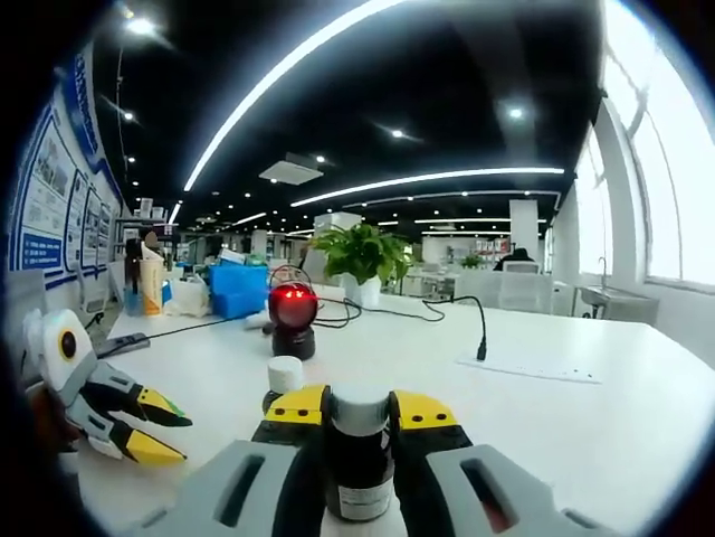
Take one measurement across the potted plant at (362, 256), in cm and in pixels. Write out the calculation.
Real size ≈ 26.5 cm
Edge pixels: (334, 229), (386, 280)
Size in the image = √((386 − 334)² + (280 − 229)²) = 73 px
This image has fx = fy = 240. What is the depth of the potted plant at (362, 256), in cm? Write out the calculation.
Depth = focal length × real size / size in the image = 240 × 26.5 / 73 = 87.1 cm
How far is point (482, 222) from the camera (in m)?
4.756
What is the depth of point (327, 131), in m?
2.936
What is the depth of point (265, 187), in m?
4.722
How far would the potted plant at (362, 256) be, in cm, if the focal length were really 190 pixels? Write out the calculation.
Depth = focal length × real size / size in the image = 190 × 26.5 / 73 = 69.0 cm
